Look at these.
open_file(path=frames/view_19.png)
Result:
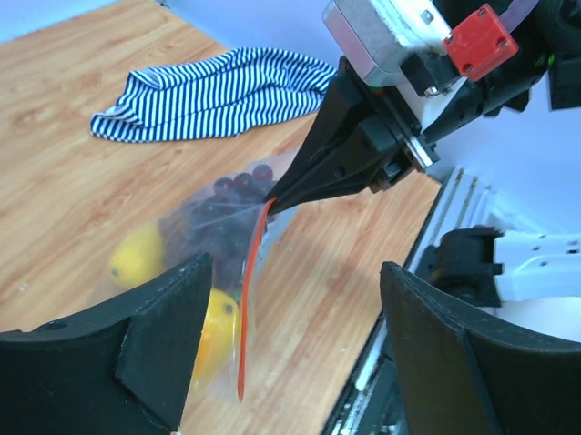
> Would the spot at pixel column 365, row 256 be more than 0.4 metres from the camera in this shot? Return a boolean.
True
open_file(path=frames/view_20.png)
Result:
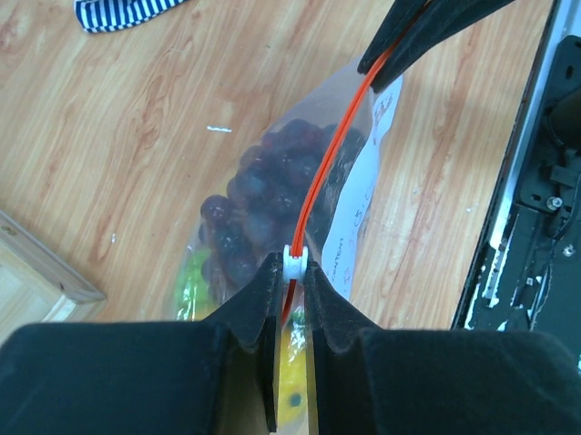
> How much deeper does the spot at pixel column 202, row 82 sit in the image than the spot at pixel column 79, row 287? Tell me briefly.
Estimated 0.051 metres.
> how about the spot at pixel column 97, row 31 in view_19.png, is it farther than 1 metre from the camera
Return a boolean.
False
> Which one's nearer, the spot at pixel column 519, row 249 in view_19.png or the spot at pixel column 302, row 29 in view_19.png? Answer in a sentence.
The spot at pixel column 519, row 249 in view_19.png is closer to the camera.
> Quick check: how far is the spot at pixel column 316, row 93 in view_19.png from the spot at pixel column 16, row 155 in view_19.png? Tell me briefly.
0.482 metres or so.
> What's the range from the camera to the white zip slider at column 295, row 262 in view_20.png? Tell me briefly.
Approximately 0.135 metres.
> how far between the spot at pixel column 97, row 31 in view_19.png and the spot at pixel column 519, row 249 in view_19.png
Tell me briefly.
About 0.734 metres apart.
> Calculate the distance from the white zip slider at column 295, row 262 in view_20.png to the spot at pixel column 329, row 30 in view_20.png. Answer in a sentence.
They're about 0.345 metres apart.
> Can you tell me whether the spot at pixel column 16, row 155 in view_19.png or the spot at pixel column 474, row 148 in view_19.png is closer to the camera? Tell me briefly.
Closer: the spot at pixel column 16, row 155 in view_19.png
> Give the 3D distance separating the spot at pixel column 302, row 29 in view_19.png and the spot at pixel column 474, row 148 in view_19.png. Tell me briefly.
About 0.388 metres.
